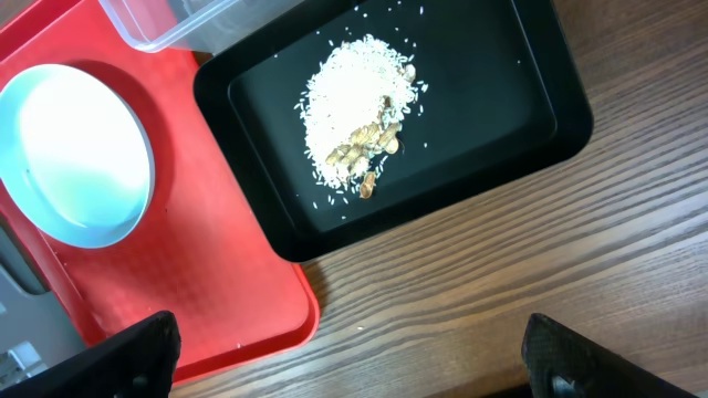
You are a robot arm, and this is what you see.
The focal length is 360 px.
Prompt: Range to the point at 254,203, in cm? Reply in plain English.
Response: The z-distance from the camera to the point at 254,203 is 31.8cm.

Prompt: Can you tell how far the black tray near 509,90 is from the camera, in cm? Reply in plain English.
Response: The depth of the black tray near 509,90 is 28.5cm.

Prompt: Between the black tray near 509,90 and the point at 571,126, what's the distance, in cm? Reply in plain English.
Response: Going straight from the black tray near 509,90 to the point at 571,126 covers 5.4cm.

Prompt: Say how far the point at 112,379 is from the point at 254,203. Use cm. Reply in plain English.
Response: The Euclidean distance from the point at 112,379 to the point at 254,203 measures 25.3cm.

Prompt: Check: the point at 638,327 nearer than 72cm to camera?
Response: Yes.

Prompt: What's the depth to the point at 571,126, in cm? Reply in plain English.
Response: The camera sees the point at 571,126 at a depth of 26.9cm.

